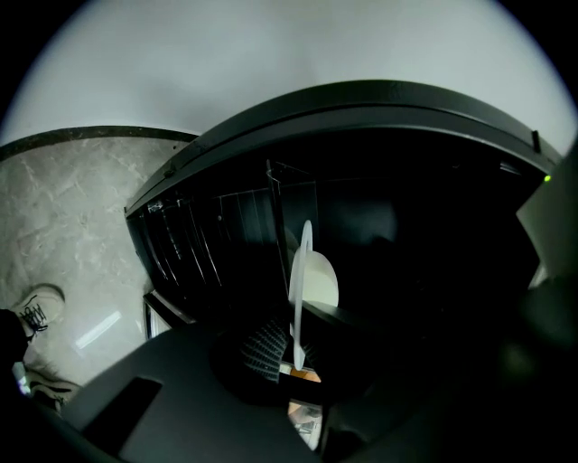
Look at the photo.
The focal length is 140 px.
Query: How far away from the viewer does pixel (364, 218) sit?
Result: 13.5 inches.
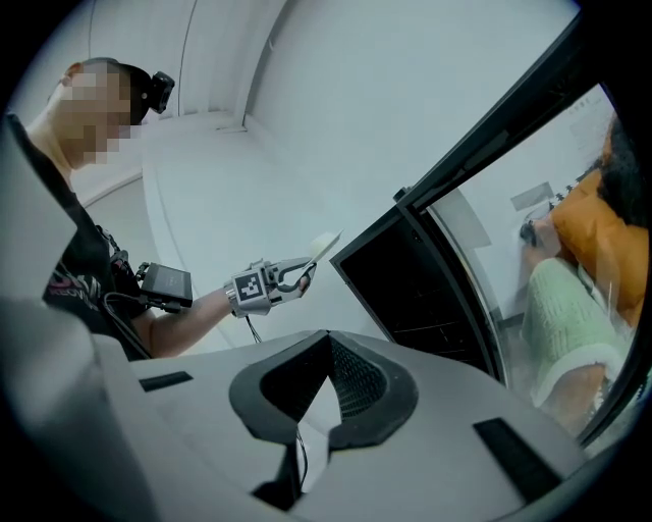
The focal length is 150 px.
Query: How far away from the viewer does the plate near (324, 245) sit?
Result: 14.3 inches.
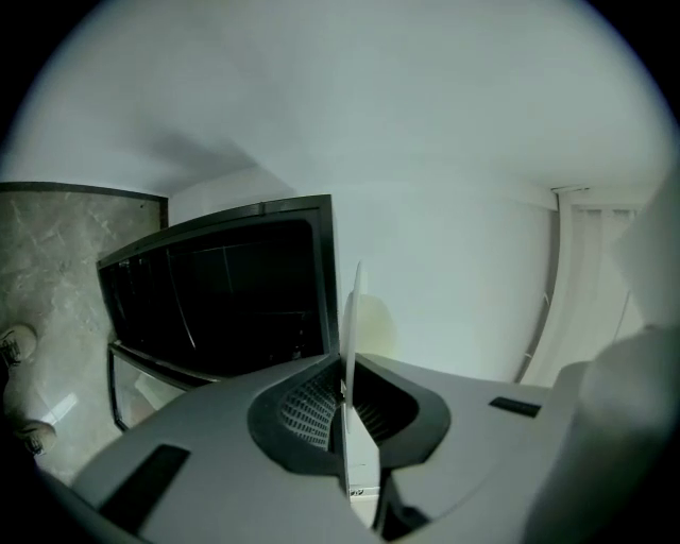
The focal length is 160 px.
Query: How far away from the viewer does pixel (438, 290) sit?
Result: 29.8 inches.
